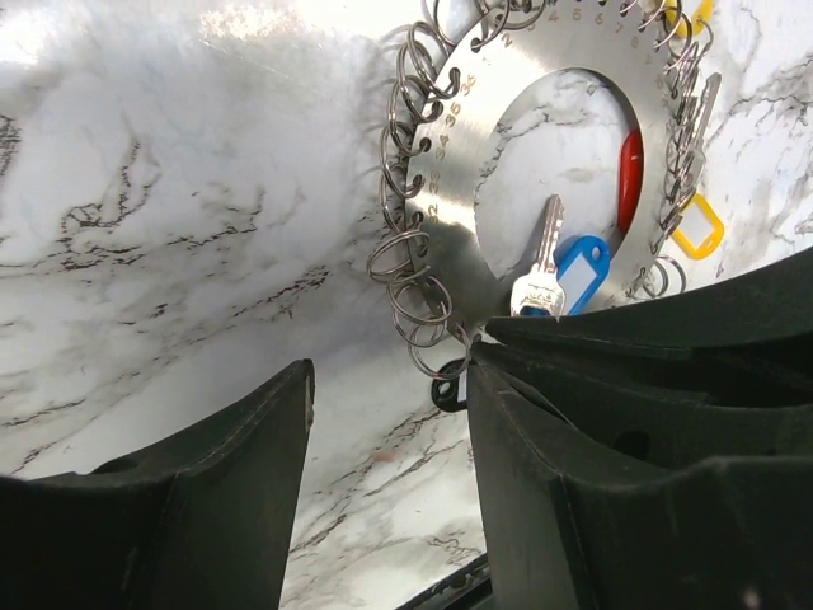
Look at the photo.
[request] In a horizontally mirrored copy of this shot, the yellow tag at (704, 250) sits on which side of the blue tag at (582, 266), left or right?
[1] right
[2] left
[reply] [2]
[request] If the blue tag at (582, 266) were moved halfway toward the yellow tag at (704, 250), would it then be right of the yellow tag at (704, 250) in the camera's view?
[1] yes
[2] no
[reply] [2]
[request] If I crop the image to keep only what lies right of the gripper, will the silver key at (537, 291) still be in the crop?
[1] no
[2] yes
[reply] [2]
